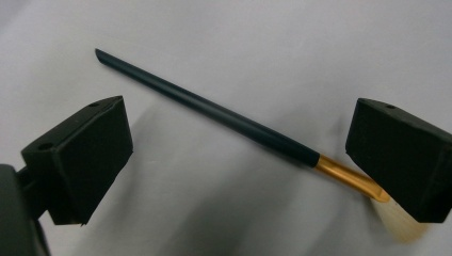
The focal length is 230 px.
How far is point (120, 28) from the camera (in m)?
0.107
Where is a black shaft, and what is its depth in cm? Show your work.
Pixel: (269, 138)
Opposite edges: (97, 56), (317, 161)
Size in pixels = sqrt((317 - 97)**2 + (161 - 56)**2) = 244 px
Physical size ~ 10.9 cm
Depth = focal length * physical size / size in pixels = 230 * 10.9 / 244 = 10.3 cm
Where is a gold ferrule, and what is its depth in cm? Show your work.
Pixel: (356, 180)
Opposite edges: (319, 160), (389, 198)
Size in pixels = sqrt((389 - 319)**2 + (198 - 160)**2) = 80 px
Physical size ~ 3.5 cm
Depth = focal length * physical size / size in pixels = 230 * 3.5 / 80 = 10.1 cm
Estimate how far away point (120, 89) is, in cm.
10.6
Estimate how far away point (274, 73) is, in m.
0.108
